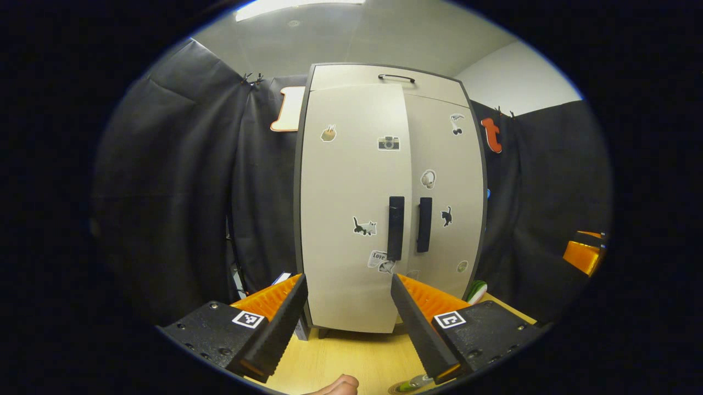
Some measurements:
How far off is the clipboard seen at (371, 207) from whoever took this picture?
This photo doesn't show any clipboard.

